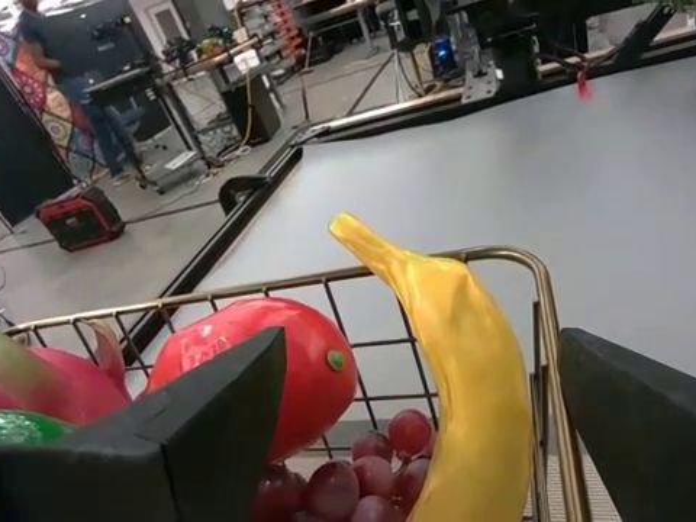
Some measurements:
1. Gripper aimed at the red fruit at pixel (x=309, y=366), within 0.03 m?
nope
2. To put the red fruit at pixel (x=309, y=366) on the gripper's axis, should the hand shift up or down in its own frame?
down
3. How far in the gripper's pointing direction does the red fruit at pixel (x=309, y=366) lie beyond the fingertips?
4 cm
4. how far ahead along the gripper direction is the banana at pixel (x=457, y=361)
4 cm
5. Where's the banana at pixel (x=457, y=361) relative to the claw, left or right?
right
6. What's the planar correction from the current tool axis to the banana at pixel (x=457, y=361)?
1 cm right; 3 cm down
